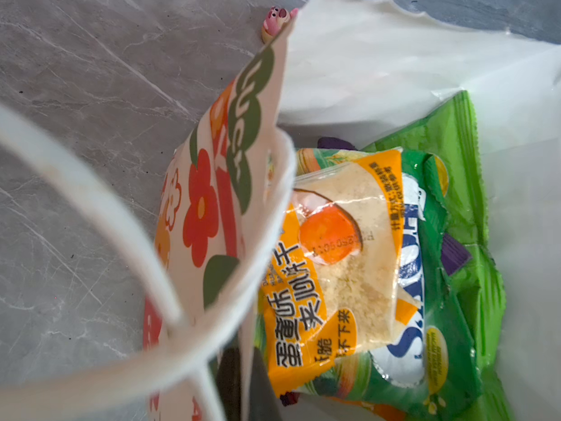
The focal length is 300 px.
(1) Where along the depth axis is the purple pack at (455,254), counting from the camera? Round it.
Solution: approximately 17 cm
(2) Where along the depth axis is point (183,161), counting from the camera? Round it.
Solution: approximately 15 cm
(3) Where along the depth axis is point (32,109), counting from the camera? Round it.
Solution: approximately 32 cm
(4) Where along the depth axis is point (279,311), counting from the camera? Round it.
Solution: approximately 14 cm
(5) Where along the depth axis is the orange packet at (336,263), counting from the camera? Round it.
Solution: approximately 14 cm
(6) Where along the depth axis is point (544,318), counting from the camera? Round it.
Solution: approximately 16 cm
